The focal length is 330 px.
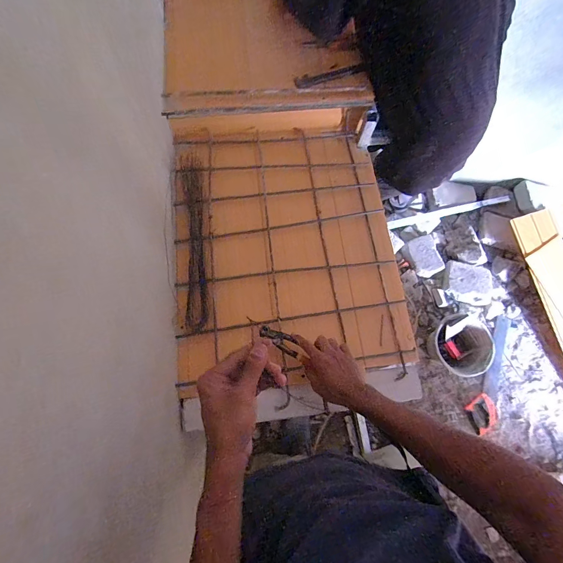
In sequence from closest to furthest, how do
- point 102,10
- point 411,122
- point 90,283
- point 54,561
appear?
point 54,561
point 90,283
point 102,10
point 411,122

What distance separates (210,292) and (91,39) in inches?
18.93

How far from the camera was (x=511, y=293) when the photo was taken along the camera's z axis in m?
1.64

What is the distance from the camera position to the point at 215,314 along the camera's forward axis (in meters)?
0.74

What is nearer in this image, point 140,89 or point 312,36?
point 140,89

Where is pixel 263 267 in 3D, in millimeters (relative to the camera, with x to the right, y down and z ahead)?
(-44, -34, 786)

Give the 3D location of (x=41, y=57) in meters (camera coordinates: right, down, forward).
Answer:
(-0.258, -0.240, 0.353)

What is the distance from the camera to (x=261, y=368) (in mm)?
402

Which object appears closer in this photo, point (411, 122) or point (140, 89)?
point (140, 89)

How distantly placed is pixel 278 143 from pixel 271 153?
45 millimetres

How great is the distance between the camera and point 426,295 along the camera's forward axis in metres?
1.62

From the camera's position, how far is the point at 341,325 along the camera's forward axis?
0.76 meters

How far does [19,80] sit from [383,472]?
27.25 inches

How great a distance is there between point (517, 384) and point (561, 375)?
0.693ft

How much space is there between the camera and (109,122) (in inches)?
19.82

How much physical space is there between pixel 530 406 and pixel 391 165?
1.34 m

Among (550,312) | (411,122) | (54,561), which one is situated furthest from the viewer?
(550,312)

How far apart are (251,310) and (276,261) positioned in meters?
0.14

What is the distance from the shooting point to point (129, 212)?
54.9 cm

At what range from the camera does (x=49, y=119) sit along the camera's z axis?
35.6cm

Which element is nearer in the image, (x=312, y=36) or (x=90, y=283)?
(x=90, y=283)

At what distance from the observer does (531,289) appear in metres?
1.60

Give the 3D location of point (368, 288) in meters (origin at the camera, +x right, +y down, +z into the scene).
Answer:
(0.208, 0.017, 0.790)
